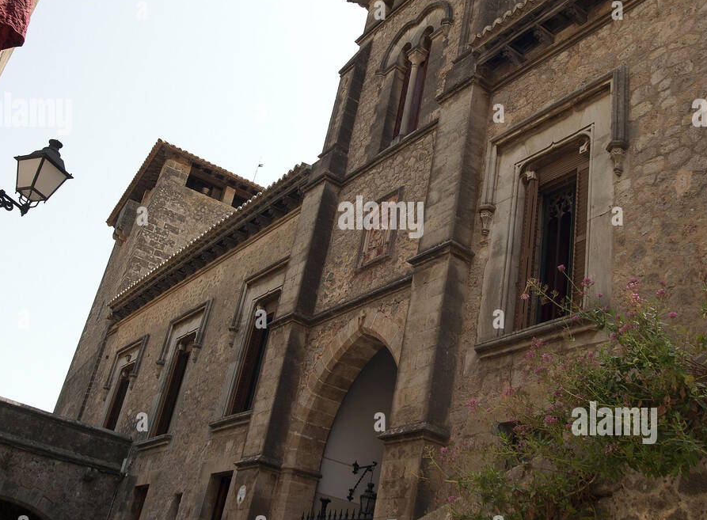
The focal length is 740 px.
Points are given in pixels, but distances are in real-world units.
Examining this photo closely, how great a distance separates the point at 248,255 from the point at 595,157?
30.2 ft

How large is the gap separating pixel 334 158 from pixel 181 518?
671 centimetres

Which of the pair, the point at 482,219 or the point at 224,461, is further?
the point at 224,461

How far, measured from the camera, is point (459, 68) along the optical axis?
10.4 meters

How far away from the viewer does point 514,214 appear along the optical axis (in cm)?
863

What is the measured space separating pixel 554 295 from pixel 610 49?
2.99m

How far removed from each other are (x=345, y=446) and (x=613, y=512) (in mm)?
6752

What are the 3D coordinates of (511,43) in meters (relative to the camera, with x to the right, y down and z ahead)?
(2.09, -2.86, 9.61)

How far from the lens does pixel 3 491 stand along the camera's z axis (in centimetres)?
1439

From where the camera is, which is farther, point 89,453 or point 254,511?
point 89,453

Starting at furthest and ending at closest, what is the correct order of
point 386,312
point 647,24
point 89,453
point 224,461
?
point 89,453 > point 224,461 > point 386,312 > point 647,24

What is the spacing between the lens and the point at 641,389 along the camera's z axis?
4.45 metres

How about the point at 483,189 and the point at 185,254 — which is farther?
the point at 185,254

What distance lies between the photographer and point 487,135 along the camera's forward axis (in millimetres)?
9677

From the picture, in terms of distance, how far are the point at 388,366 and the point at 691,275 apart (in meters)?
6.23

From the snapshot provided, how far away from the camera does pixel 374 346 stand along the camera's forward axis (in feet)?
33.8

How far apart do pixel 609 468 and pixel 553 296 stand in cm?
370

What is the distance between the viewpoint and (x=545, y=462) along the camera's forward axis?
5.18m

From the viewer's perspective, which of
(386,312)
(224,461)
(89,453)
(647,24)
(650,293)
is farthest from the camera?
(89,453)

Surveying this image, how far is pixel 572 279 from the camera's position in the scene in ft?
25.5

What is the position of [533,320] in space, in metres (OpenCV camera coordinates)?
(1.93, 0.65, 7.86)

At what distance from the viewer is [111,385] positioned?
20272 millimetres

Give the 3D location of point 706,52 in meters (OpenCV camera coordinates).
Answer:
(3.46, -2.03, 7.09)
